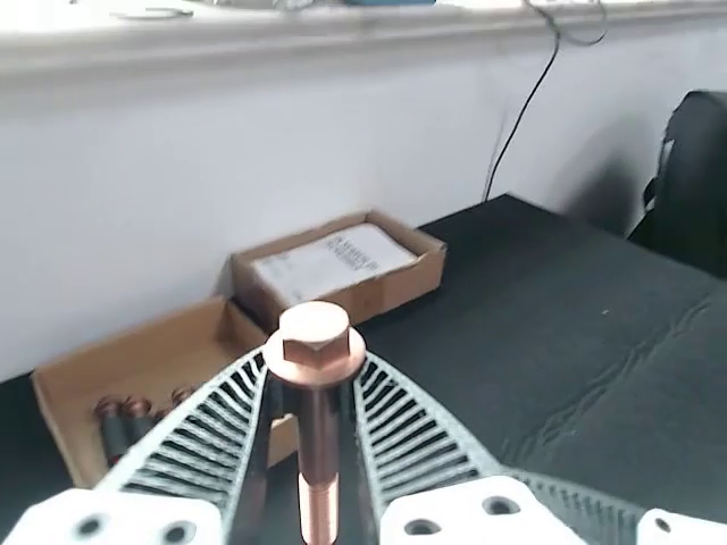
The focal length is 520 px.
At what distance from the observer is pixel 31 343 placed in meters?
0.418

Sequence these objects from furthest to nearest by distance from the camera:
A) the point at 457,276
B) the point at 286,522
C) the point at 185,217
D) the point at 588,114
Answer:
the point at 588,114 > the point at 457,276 > the point at 185,217 > the point at 286,522

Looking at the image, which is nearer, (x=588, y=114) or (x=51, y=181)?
(x=51, y=181)

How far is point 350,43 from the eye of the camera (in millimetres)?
495

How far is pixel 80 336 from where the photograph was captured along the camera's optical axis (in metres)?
0.445

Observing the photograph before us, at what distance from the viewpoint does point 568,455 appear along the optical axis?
419 millimetres

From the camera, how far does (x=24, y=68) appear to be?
32.7 centimetres

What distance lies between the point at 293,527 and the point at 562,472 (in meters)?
0.213

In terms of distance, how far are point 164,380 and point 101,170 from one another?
0.564 feet

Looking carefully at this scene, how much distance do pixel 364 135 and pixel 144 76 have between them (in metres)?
0.256

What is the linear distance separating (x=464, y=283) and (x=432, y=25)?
294 millimetres

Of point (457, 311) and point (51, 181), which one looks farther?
point (457, 311)

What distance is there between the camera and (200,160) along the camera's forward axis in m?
0.448

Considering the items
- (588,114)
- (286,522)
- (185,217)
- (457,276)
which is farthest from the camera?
(588,114)

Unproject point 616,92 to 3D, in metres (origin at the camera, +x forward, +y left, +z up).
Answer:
(0.943, -0.478, 0.311)

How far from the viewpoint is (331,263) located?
551 mm

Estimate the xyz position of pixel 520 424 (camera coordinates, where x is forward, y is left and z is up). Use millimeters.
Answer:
(444, -143, -137)

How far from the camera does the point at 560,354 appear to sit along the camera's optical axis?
533 millimetres

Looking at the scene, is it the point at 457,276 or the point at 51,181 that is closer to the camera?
the point at 51,181

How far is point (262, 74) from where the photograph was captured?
1.469 ft

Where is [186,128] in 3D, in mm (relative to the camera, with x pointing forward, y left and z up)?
(424, 136, 110)

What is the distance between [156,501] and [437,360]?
0.443m

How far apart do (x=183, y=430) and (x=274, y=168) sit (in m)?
0.434
